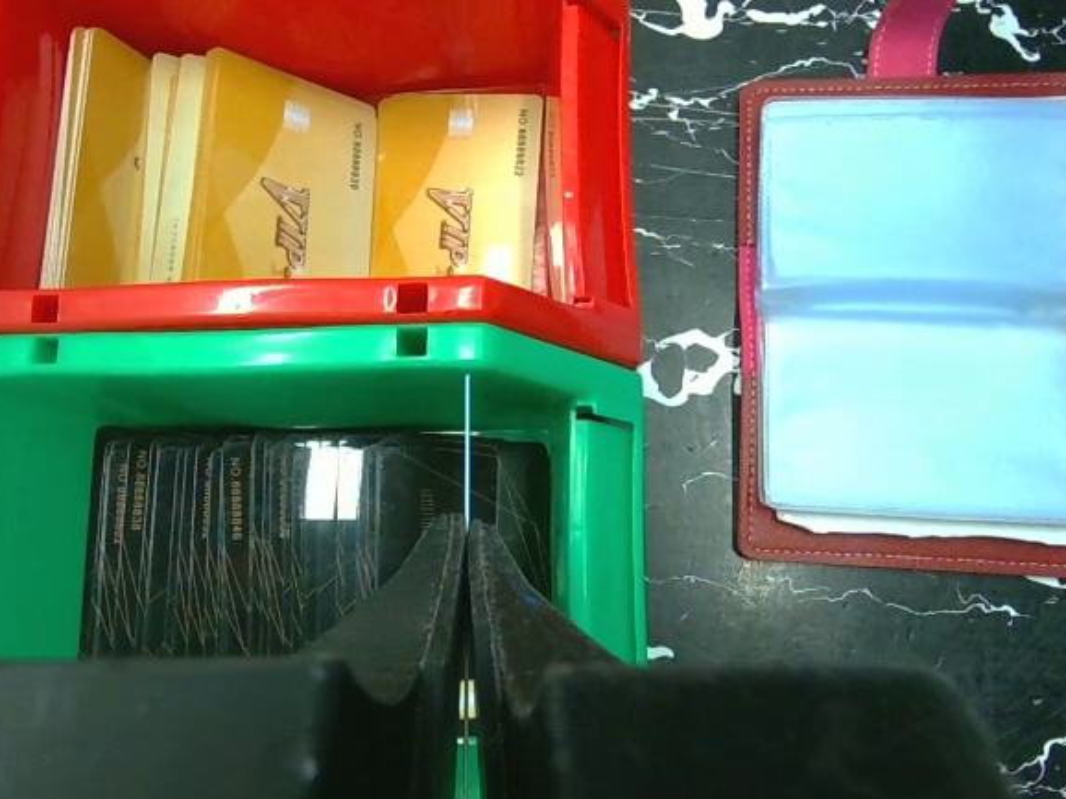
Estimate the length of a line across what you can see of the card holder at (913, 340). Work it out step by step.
Physical span ≈ 15.8 cm
Opposite edges: (908, 78), (908, 567)
Apparent span = 567 - 78 = 489 px
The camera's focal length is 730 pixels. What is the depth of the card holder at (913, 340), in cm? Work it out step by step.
Distance = focal length × physical span / apparent span = 730 × 15.8 / 489 = 23.6 cm
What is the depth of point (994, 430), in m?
0.214
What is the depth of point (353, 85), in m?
0.247
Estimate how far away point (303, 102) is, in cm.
23.7
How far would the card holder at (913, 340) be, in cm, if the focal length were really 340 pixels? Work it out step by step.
Distance = focal length × physical span / apparent span = 340 × 15.8 / 489 = 11.0 cm
